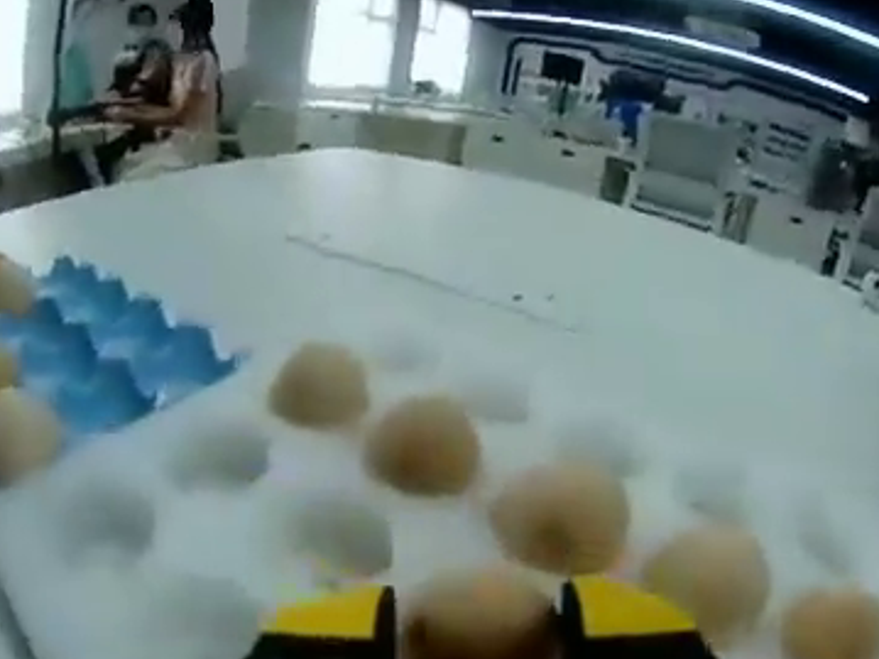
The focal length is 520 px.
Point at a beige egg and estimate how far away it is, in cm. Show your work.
Pixel: (561, 518)
Edge pixels: (490, 518), (628, 518)
Size in the image = 628 - 490 = 138 px
True size ~ 4.1 cm
Distance from the camera = focal length * true size / size in the image = 520 * 4.1 / 138 = 15.4 cm
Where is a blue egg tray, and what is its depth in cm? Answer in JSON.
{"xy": [99, 351], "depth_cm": 20.2}
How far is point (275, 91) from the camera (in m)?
3.81
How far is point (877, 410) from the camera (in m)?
0.34
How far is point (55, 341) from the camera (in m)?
0.20
